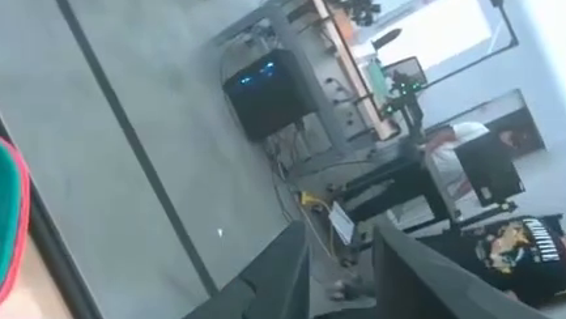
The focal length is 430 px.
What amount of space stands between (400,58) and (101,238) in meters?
2.902

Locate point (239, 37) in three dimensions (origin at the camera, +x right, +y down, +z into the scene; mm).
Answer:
(-346, -983, 3442)

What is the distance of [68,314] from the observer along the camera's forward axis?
482mm

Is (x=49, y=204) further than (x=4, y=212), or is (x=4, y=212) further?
(x=49, y=204)

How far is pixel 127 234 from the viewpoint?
1.765 m

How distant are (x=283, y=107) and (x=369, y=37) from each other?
41.09 inches

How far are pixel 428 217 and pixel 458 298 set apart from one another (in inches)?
147.78

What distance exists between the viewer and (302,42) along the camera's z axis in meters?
3.196

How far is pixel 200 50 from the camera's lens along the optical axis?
308.8 cm

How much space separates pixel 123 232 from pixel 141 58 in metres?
1.104

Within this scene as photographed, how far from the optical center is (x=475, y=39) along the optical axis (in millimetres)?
3468

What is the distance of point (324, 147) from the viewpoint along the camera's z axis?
3509 millimetres

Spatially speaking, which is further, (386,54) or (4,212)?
(386,54)

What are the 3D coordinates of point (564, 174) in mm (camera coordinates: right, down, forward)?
(2520, 134, 3693)

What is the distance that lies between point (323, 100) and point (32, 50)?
1.861m

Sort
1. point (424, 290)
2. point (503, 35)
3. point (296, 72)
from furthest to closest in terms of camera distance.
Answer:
1. point (503, 35)
2. point (296, 72)
3. point (424, 290)

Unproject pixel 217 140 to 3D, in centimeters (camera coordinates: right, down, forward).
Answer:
(-41.9, -12.0, 272.6)

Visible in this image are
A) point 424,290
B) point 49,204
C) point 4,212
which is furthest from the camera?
point 49,204

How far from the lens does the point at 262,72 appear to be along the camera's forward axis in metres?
3.015

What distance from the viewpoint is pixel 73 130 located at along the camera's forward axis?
1770mm

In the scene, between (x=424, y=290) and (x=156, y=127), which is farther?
(x=156, y=127)

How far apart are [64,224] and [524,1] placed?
3.728m

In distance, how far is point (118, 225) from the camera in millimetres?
1746
